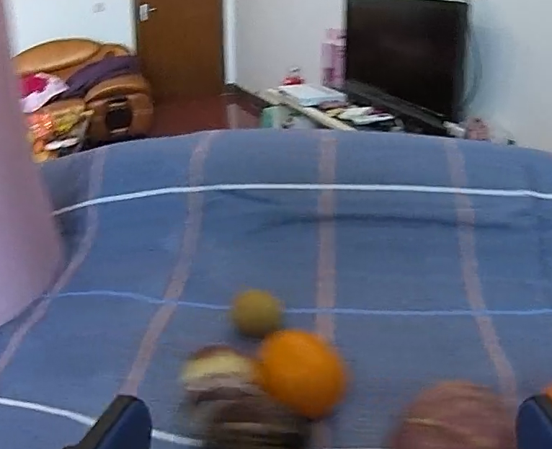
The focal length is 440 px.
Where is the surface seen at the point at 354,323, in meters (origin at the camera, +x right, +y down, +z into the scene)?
(0.041, 0.053, 0.229)

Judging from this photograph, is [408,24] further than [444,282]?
Yes

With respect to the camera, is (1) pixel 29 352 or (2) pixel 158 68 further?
(2) pixel 158 68

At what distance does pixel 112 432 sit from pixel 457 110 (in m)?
1.57

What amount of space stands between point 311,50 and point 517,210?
257.5 centimetres

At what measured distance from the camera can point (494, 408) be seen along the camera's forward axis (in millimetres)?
123

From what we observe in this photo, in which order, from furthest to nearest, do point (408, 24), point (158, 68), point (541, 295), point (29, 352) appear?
point (158, 68) > point (408, 24) > point (541, 295) > point (29, 352)

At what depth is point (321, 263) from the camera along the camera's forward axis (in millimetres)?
266

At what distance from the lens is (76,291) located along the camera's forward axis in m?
0.26

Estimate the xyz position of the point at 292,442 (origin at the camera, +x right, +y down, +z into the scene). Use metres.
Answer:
(0.004, 0.074, 0.137)

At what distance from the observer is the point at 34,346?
0.714ft

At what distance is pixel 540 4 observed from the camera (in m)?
1.10

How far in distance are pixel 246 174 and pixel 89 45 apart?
12.061ft

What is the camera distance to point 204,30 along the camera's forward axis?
3913mm

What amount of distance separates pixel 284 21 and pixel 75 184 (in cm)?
292.8

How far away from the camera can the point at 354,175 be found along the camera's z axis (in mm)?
287

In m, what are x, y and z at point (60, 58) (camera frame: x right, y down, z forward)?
(-1.787, -1.391, 3.144)

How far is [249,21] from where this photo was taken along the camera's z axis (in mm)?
3546

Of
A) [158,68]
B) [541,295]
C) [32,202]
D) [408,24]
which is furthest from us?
[158,68]

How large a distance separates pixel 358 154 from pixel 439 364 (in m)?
0.15

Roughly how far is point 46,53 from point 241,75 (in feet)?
5.88

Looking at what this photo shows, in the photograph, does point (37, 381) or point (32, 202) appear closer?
point (37, 381)

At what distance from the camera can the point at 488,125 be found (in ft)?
4.63
